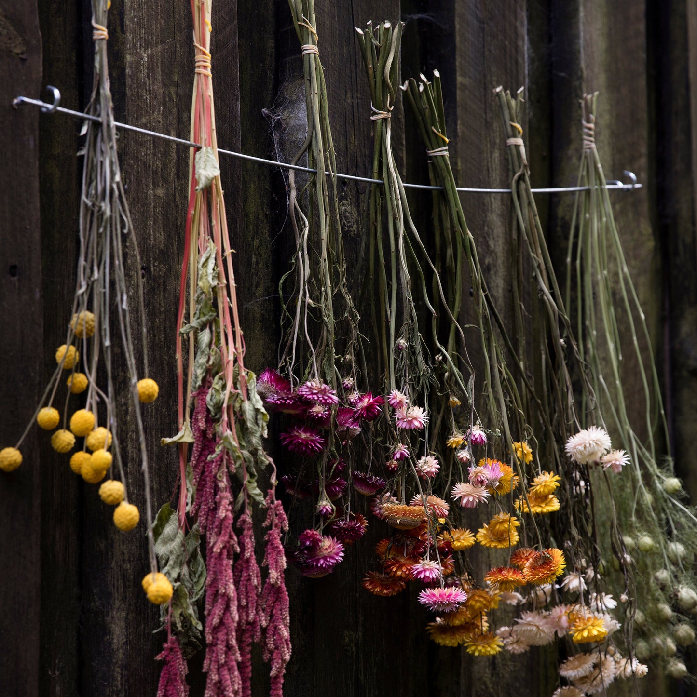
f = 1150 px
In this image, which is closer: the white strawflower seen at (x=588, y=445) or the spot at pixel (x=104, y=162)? the spot at pixel (x=104, y=162)
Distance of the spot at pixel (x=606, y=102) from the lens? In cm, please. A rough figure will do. 157 cm
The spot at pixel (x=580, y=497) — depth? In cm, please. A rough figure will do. 127 cm
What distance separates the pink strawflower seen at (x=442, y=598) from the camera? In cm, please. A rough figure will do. 109 cm
